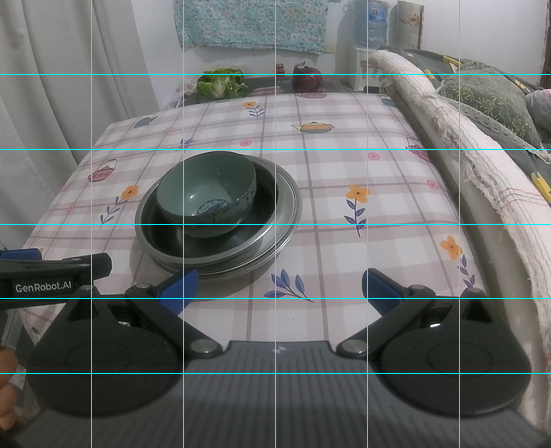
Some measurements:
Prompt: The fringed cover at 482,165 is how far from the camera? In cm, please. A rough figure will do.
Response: 30 cm.

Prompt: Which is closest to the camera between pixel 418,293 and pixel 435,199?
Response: Pixel 418,293.

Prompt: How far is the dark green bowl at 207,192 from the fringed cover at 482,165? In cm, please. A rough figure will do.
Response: 41 cm.

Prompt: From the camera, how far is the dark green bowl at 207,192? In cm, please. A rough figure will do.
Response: 32 cm.

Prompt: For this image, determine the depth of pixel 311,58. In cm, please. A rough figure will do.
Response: 188 cm.

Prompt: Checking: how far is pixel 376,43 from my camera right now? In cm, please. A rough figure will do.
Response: 152 cm.

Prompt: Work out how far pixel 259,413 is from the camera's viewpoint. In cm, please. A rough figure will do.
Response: 4 cm.

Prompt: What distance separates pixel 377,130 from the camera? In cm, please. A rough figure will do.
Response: 46 cm.

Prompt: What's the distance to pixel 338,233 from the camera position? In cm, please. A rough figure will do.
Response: 30 cm.

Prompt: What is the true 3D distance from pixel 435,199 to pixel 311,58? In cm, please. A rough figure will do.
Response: 200 cm.

